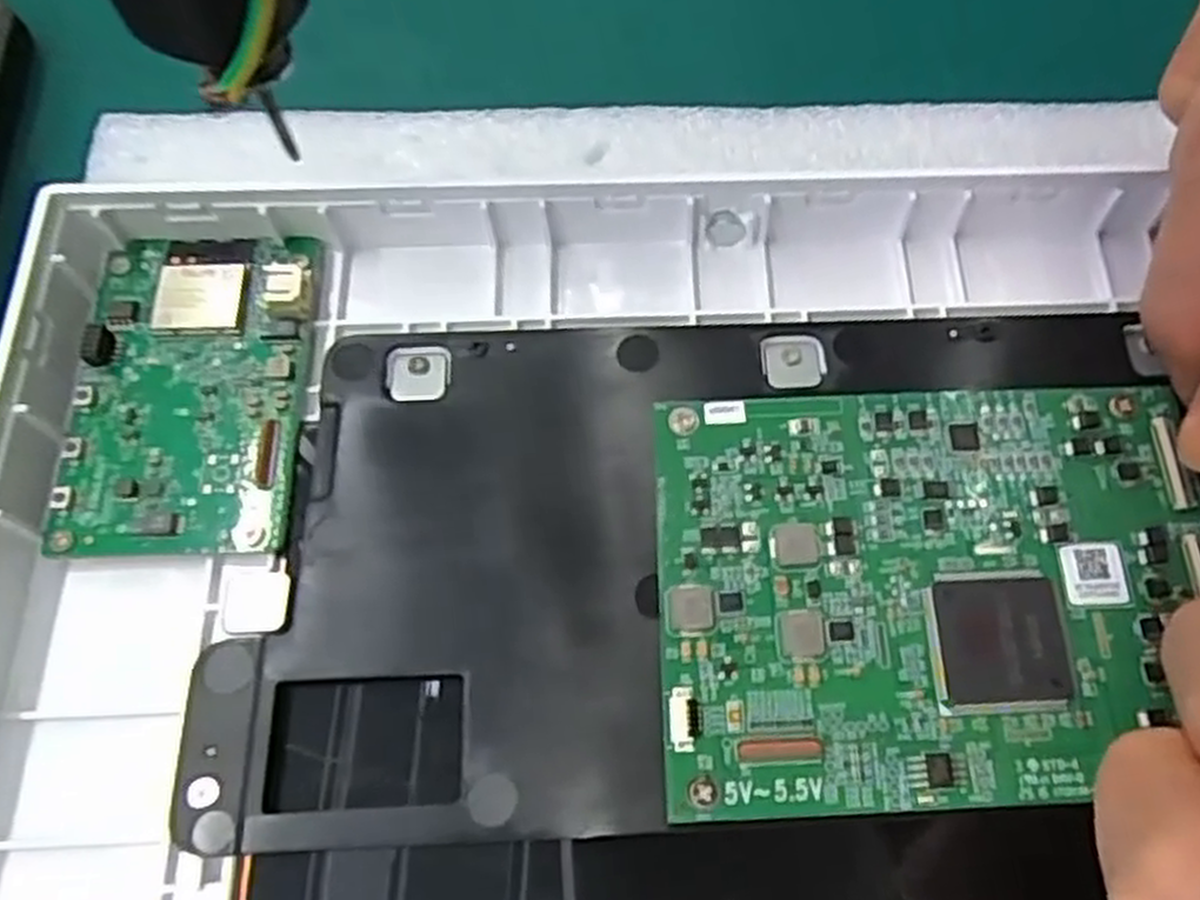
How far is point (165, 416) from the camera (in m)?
0.17
